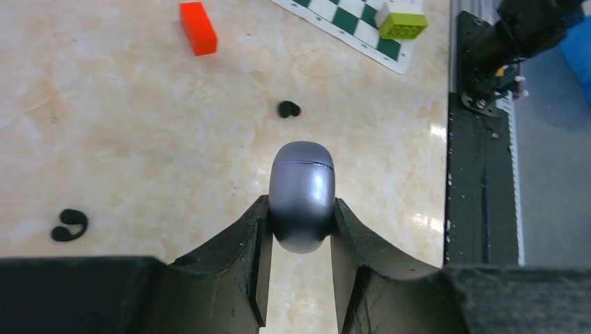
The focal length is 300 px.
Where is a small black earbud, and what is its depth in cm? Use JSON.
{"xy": [72, 217], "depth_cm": 24.6}
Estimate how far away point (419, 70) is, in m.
0.452
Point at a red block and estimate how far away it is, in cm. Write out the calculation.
Position in the image: (196, 22)
Endpoints: (185, 33), (210, 22)
Apparent span = √((210 − 185)² + (33 − 22)²) = 27 px
Physical span ≈ 2.9 cm
Depth = focal length × physical span / apparent span = 300 × 2.9 / 27 = 32.2 cm
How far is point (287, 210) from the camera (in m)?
0.113
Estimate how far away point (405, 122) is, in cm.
41.2
